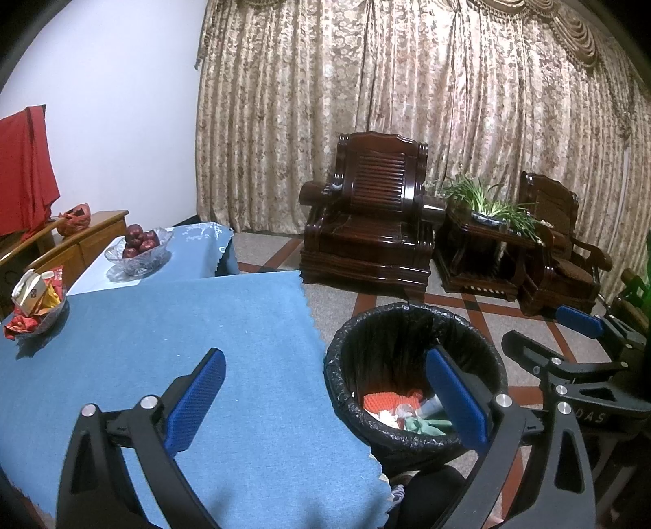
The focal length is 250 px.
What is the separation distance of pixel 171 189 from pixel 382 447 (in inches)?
100.14

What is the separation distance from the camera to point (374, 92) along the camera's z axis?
5.140 feet

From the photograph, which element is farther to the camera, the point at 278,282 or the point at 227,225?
the point at 227,225

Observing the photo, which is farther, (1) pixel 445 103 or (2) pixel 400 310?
(1) pixel 445 103

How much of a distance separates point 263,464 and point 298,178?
2.20 metres

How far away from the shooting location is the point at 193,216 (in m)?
2.38

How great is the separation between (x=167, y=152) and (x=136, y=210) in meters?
0.63

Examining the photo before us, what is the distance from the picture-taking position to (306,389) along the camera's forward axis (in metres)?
0.38

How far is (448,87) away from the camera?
1405 millimetres

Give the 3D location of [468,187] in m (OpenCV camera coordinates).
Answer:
(0.996, -0.621, 1.461)

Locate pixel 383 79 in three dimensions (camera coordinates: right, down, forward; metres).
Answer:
(0.461, -1.563, 1.485)

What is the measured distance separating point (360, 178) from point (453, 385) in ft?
6.22

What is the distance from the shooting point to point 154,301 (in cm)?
53.0

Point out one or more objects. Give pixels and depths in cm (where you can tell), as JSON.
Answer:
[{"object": "wooden sideboard", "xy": [81, 240]}, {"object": "plant", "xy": [488, 212], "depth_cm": 137.5}]

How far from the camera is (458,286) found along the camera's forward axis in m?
1.54

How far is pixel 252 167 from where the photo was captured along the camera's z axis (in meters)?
2.13

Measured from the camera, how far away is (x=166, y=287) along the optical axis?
577 millimetres

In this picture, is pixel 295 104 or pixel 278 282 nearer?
pixel 278 282
